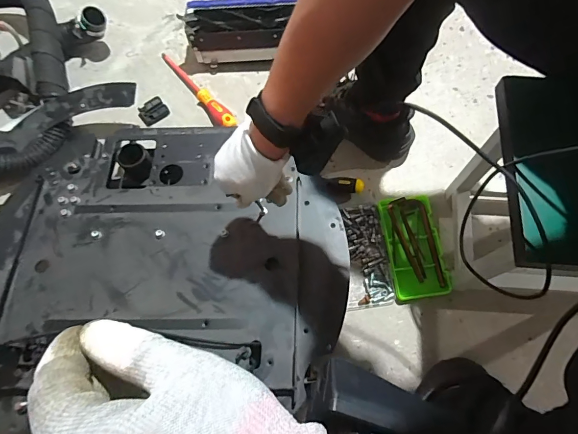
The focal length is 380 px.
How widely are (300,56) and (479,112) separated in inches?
24.19

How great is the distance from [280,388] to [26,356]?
0.355 metres

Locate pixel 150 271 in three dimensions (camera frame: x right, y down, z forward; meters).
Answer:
(-0.206, 0.083, 0.586)

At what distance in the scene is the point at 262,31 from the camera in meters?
0.788

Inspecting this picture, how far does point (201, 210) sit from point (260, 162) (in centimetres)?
23.4

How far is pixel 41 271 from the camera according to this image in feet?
1.977

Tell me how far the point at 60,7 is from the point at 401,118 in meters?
0.836

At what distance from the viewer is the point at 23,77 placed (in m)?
0.793

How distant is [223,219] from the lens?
0.610 meters

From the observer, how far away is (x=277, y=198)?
51.8 cm

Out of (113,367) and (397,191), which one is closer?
(113,367)

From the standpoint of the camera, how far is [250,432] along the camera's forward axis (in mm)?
129

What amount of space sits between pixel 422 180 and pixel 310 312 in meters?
0.376

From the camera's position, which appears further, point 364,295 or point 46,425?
point 364,295

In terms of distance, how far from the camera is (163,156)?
669 mm

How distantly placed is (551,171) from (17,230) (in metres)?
0.754

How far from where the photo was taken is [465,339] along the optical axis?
0.636m

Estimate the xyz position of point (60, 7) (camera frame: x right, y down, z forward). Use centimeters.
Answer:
(-53.0, -48.8, 93.4)

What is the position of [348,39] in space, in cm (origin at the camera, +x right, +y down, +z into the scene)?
(4.9, -14.5, 31.2)

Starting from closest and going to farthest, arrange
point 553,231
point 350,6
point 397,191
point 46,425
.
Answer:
1. point 46,425
2. point 350,6
3. point 553,231
4. point 397,191

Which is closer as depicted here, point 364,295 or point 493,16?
point 493,16

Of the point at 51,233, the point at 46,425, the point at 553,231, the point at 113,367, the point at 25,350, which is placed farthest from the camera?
the point at 51,233

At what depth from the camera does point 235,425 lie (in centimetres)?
12.9
